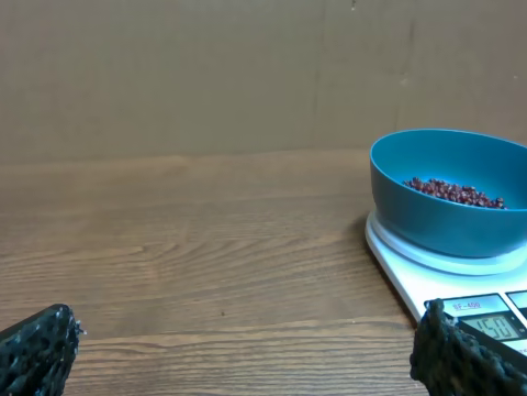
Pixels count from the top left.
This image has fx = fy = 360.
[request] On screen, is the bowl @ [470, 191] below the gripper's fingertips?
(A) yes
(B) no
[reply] (B)
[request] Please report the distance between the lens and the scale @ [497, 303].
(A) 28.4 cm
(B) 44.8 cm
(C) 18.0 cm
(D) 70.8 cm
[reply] (A)
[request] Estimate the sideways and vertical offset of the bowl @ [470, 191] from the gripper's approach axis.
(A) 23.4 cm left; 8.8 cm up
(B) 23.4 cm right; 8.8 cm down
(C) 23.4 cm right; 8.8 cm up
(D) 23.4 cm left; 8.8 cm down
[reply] (B)
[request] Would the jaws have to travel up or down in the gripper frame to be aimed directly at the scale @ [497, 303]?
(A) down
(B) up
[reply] (A)
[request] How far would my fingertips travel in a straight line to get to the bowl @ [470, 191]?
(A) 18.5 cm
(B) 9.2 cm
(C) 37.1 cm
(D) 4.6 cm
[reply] (C)
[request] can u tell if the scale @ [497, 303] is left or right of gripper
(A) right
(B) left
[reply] (A)
